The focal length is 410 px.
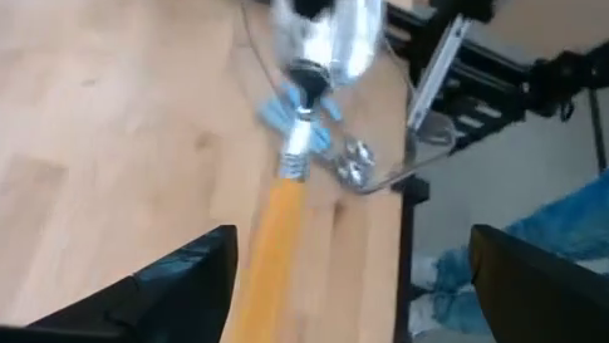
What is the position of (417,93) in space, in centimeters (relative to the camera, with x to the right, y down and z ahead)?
(15.7, -10.8, 56.1)

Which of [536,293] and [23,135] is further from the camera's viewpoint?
[23,135]

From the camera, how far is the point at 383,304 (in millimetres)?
466

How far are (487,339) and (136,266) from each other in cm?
144.3

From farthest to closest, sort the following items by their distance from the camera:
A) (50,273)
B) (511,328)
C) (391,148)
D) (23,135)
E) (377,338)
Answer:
(391,148) → (377,338) → (23,135) → (50,273) → (511,328)

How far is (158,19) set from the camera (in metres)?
0.478

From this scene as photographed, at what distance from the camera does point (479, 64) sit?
0.645m

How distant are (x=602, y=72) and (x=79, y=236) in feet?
2.304

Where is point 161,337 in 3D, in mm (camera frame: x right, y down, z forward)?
(-23, 27, 67)

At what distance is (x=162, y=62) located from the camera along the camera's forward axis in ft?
1.521

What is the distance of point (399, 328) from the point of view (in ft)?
1.522

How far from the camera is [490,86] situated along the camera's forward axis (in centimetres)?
63.9

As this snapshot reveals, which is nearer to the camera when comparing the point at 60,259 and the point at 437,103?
the point at 60,259

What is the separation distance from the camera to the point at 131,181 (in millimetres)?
410

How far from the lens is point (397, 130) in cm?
55.6

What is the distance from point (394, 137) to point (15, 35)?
445 mm

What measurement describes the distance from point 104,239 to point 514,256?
38.2 cm
